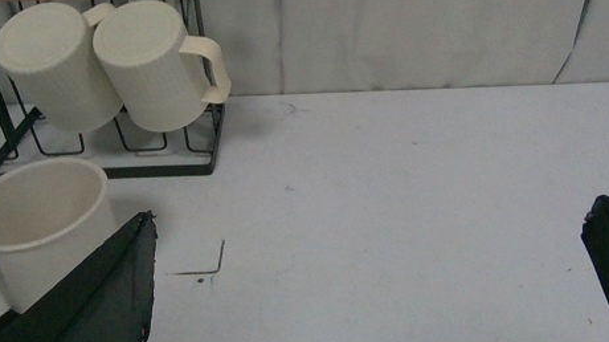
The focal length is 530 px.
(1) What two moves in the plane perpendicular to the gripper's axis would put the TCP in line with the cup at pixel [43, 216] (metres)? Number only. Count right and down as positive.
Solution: [-0.220, 0.224]
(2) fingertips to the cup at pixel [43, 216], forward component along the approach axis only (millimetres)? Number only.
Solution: 239
